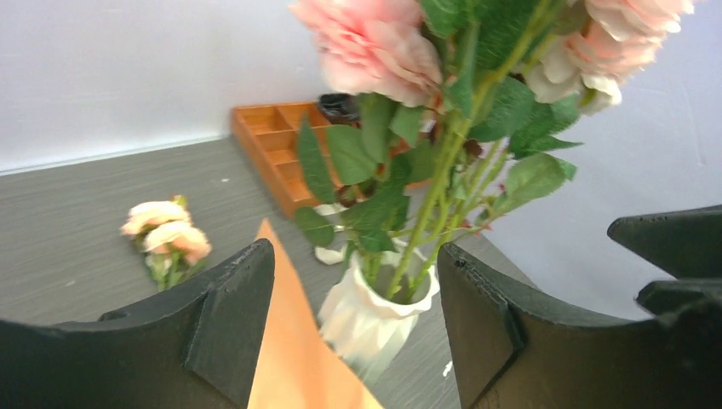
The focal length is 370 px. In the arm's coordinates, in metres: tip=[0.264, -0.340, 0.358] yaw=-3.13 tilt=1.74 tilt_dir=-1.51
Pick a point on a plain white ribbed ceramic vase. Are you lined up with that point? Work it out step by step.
Plain white ribbed ceramic vase: at (367, 323)
Spot straight below the gripper: below the image
Gap right in the image ≈ 0.049 m
Gap up in the image ≈ 0.052 m
Image right, in the arm's axes = (cos(yaw), sin(yaw)) = (cos(-3.13), sin(-3.13)) = (-1.000, -0.012)
Image up, in the arm's axes = (-sin(yaw), cos(yaw)) = (0.012, -1.000)
Move = gap right × image right + gap up × image up = 0.049 × (-1.000, -0.012) + 0.052 × (0.012, -1.000) = (-0.048, -0.053) m
New position = tip + move = (0.264, -0.340) + (-0.048, -0.053) = (0.216, -0.393) m
Length of the move = √((-0.048)² + (-0.053)²) = 0.072 m
Lined up (within 0.02 m)? 0.072 ≥ 0.02, so no
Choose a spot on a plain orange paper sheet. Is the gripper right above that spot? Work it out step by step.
Plain orange paper sheet: at (304, 379)
Spot straight below the gripper: below the image
Gap right in the image ≈ 0.034 m
Gap up in the image ≈ 0.085 m
Image right, in the arm's axes = (cos(yaw), sin(yaw)) = (cos(-3.13), sin(-3.13)) = (-1.000, -0.012)
Image up, in the arm's axes = (-sin(yaw), cos(yaw)) = (0.012, -1.000)
Move = gap right × image right + gap up × image up = 0.034 × (-1.000, -0.012) + 0.085 × (0.012, -1.000) = (-0.033, -0.085) m
New position = tip + move = (0.264, -0.340) + (-0.033, -0.085) = (0.231, -0.425) m
Length of the move = √((-0.033)² + (-0.085)²) = 0.091 m
Lined up (within 0.02 m)? 0.091 ≥ 0.02, so no
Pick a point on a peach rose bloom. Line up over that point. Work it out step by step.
Peach rose bloom: at (174, 233)
Spot straight below the gripper: below the image
Gap right in the image ≈ -0.154 m
Gap up in the image ≈ 0.228 m
Image right, in the arm's axes = (cos(yaw), sin(yaw)) = (cos(-3.13), sin(-3.13)) = (-1.000, -0.012)
Image up, in the arm's axes = (-sin(yaw), cos(yaw)) = (0.012, -1.000)
Move = gap right × image right + gap up × image up = -0.154 × (-1.000, -0.012) + 0.228 × (0.012, -1.000) = (0.157, -0.226) m
New position = tip + move = (0.264, -0.340) + (0.157, -0.226) = (0.421, -0.566) m
Length of the move = √(0.157² + (-0.226)²) = 0.275 m
Lined up before moving (within 0.02 m)? 0.275 ≥ 0.02, so no
